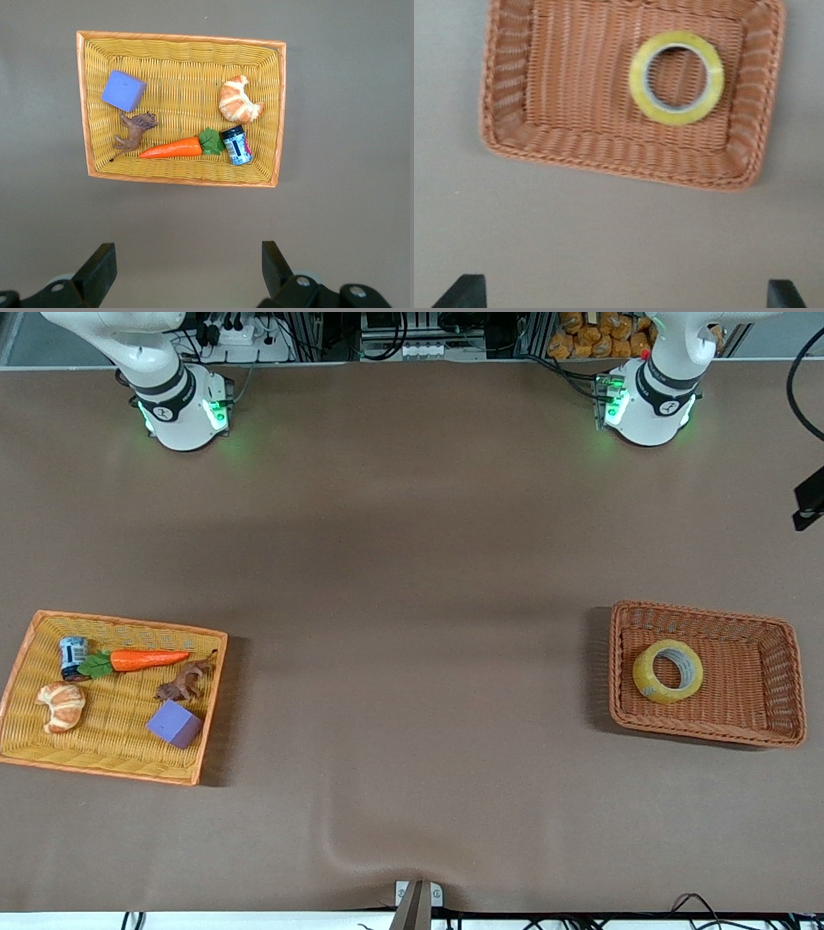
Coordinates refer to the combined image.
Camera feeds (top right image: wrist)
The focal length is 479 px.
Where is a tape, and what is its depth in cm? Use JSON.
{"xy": [677, 112], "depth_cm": 58.0}
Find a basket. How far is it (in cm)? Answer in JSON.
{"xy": [507, 71], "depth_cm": 59.1}
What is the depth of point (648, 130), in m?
0.630
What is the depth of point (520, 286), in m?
0.665
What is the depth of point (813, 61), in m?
0.616
